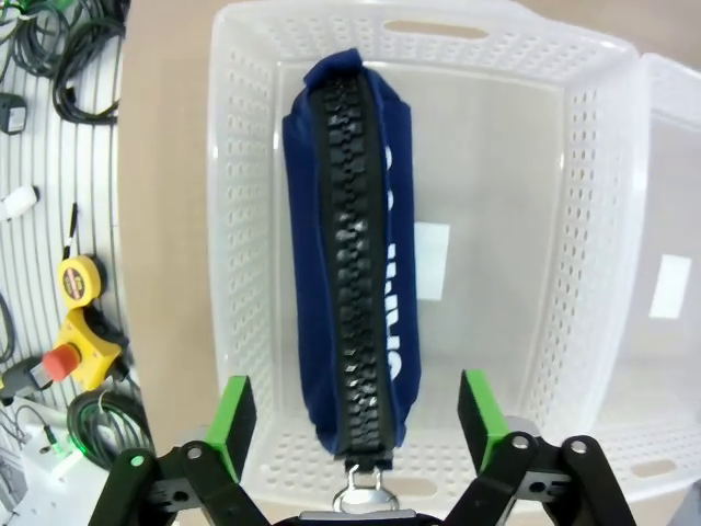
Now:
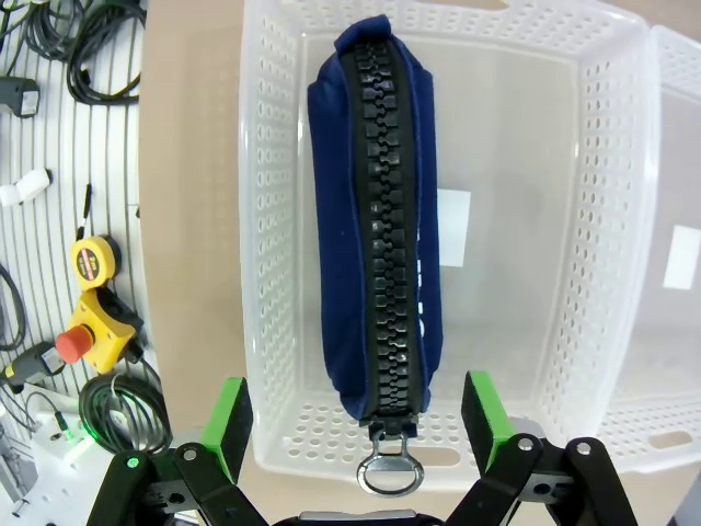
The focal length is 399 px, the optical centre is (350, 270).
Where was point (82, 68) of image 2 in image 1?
[68, 86]
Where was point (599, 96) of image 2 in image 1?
[586, 124]
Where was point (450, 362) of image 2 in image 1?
[429, 392]
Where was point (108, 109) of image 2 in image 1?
[93, 128]
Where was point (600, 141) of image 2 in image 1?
[585, 173]
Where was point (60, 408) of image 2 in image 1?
[49, 421]
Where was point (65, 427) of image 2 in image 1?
[54, 441]
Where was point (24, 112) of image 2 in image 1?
[11, 128]
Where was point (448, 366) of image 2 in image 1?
[427, 397]
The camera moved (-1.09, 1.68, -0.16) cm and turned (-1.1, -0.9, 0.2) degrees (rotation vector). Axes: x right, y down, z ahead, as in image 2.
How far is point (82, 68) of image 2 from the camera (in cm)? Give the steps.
Match in image 1: (68, 86)
Lens distortion: too large to triangulate
Estimated depth ≈ 37.2 cm
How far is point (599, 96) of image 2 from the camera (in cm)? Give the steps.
Match in image 1: (586, 124)
Lens distortion: too large to triangulate
Estimated depth ≈ 19.7 cm
